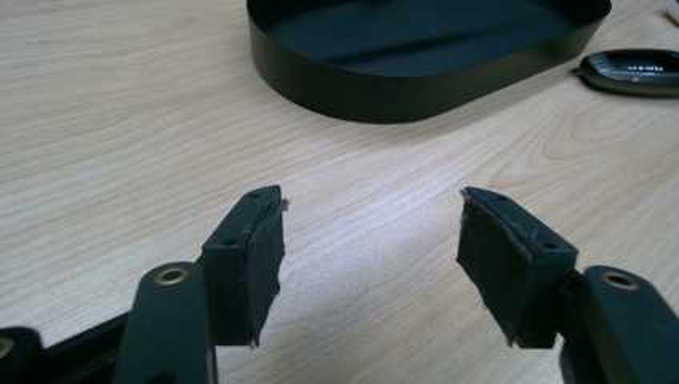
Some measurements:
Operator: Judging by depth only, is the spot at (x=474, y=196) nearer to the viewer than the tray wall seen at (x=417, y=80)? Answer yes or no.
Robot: Yes.
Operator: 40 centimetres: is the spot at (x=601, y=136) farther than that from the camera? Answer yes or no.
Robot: No.
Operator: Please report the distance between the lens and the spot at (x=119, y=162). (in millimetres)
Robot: 158 millimetres.
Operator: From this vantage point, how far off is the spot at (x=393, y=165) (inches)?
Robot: 6.9 inches.
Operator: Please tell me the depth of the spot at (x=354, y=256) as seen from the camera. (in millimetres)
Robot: 140 millimetres.
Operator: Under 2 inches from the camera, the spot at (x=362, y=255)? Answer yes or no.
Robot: No.
